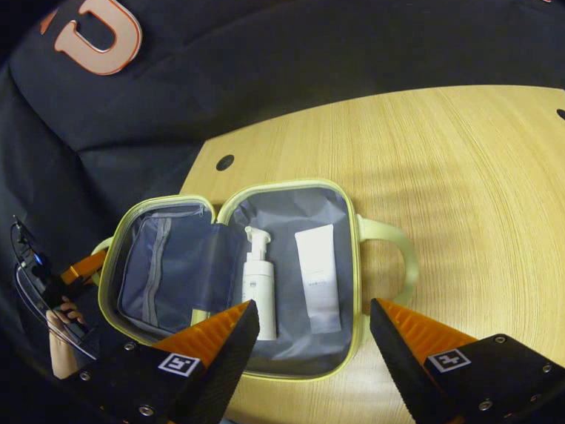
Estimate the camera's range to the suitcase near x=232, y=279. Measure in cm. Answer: Around 35 cm
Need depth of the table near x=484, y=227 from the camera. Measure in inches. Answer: Around 10 in
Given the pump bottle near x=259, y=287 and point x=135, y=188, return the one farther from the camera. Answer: Point x=135, y=188
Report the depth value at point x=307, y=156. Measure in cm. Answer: Around 49 cm
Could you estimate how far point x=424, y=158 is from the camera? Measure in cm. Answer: Around 36 cm
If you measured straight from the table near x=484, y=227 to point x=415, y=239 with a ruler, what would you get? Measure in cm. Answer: Around 12 cm
